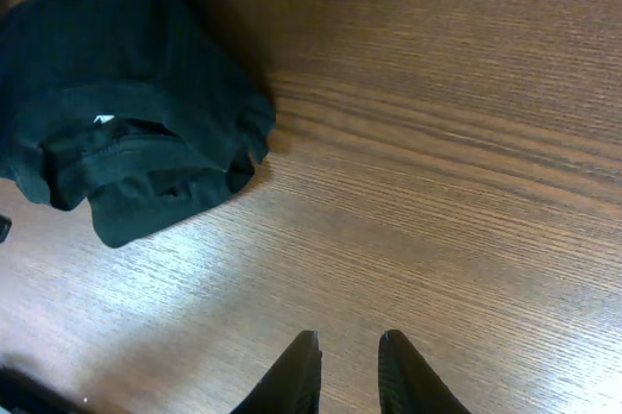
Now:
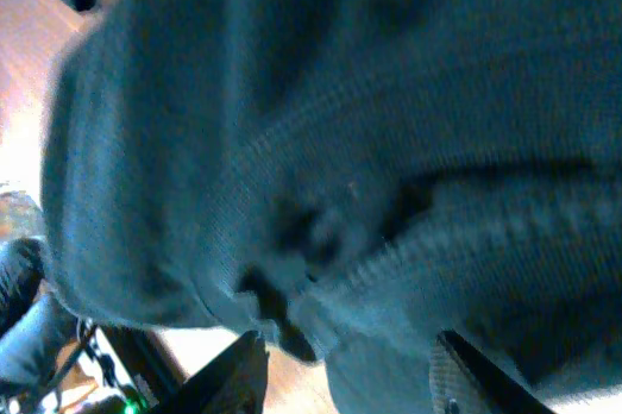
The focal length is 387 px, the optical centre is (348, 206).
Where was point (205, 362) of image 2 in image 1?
[75, 368]
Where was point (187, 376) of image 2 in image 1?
[62, 393]
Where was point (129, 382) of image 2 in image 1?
out of view
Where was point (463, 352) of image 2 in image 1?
on the gripper
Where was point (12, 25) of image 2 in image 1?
out of view
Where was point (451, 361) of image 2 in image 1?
on the gripper
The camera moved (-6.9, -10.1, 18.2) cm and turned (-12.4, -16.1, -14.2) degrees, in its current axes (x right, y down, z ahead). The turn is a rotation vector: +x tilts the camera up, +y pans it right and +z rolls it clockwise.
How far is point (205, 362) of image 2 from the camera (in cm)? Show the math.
In image 1: (75, 368)
Lens distortion: small
Corrected for the turn = (75, 368) rotated by (12.4, 16.1, 14.2) degrees = (206, 216)
Disparity in y = 216 − 362 = -146 px
Pixels from centre = 216 − 206 = 10 px
Depth = (focal length × move down − pixels from centre × move ahead) ÷ disparity = (387 × (-10.1) − 10 × 18.2) ÷ (-146) = (-3908.7 − 182) ÷ (-146) = -4090.7 ÷ (-146) = 28.0 cm
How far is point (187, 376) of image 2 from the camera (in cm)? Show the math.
In image 1: (62, 393)
Lens distortion: small
Corrected for the turn = (62, 393) rotated by (12.4, 16.1, 14.2) degrees = (195, 232)
Disparity in y = 232 − 376 = -144 px
Pixels from centre = 232 − 206 = 26 px
Depth = (focal length × move down − pixels from centre × move ahead) ÷ disparity = (387 × (-10.1) − 26 × 18.2) ÷ (-144) = (-3908.7 − 473.2) ÷ (-144) = -4381.9 ÷ (-144) = 30.4 cm
